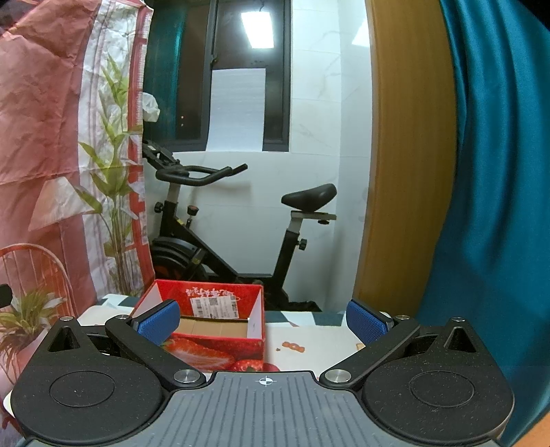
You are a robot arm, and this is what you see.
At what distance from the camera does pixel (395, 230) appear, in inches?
~30 in

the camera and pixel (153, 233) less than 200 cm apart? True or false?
True

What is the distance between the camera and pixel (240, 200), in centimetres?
~137 cm

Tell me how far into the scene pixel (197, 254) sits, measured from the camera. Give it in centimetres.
~116 cm

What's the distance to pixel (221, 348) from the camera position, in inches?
~19 in

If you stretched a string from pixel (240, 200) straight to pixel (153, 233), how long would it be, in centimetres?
~49 cm

